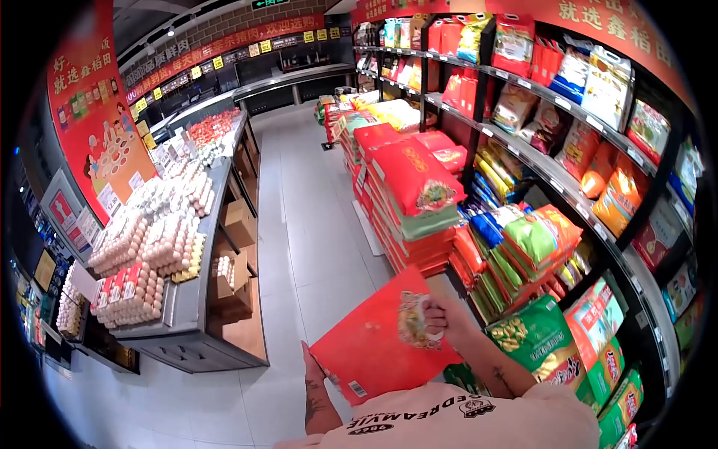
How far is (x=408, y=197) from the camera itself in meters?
1.12

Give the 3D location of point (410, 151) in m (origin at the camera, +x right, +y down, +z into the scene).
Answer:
(0.277, -0.438, 1.238)

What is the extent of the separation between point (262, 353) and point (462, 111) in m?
2.30

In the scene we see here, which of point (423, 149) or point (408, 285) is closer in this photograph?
point (408, 285)

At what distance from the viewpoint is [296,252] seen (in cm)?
191.3

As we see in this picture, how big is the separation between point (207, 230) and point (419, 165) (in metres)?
1.23

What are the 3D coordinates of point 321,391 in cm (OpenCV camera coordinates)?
(-10.8, 44.0, 50.1)

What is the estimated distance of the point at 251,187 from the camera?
2.54m

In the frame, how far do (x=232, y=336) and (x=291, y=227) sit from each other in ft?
3.76

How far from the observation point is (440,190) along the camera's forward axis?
113.2 centimetres

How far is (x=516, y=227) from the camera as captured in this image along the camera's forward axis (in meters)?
0.92

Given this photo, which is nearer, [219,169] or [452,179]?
[452,179]

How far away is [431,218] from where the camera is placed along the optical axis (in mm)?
1212

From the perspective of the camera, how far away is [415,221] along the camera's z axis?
1205mm

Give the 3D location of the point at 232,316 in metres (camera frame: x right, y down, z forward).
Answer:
(-0.907, 0.622, 1.353)

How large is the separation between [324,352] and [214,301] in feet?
3.44

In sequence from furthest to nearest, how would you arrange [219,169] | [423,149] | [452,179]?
1. [219,169]
2. [423,149]
3. [452,179]

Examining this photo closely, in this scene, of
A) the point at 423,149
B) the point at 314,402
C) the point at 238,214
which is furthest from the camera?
the point at 238,214

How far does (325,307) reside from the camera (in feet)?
5.22

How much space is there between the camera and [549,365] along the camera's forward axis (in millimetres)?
505

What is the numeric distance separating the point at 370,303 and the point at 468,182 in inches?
67.30

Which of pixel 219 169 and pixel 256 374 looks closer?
pixel 256 374

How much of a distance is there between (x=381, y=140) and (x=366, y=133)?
21.3 cm
